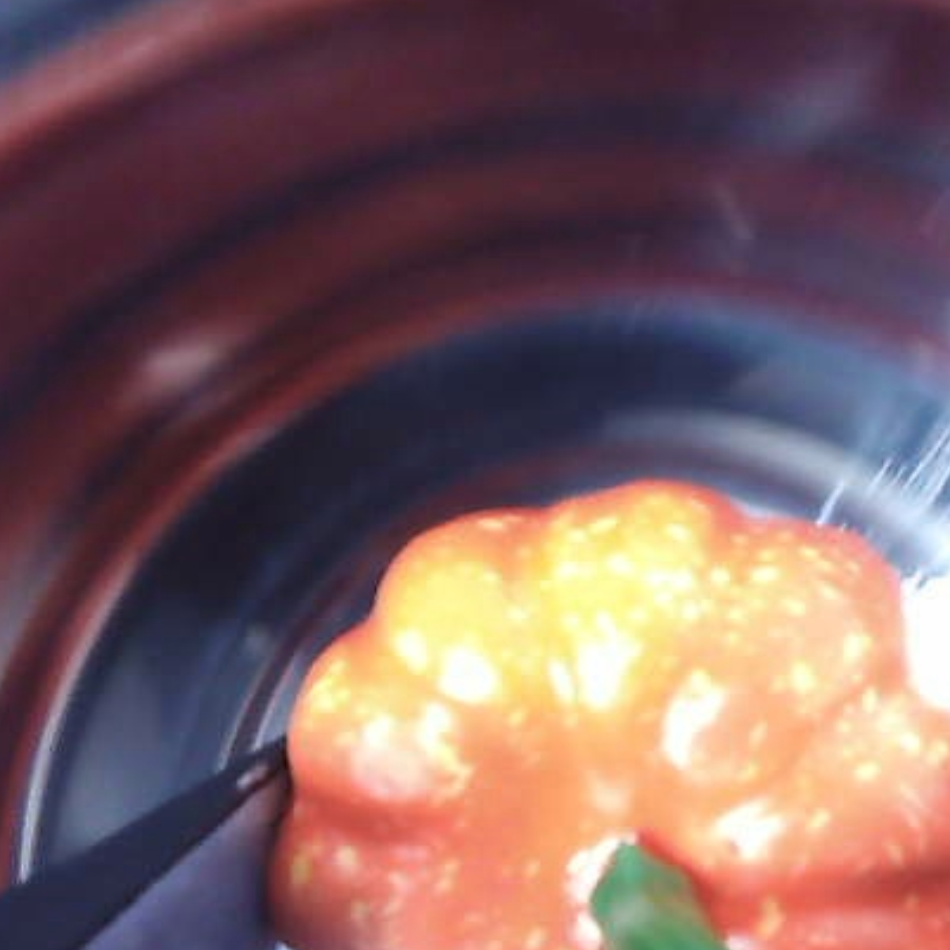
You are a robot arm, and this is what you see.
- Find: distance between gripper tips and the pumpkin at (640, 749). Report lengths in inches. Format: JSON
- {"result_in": 1.2}
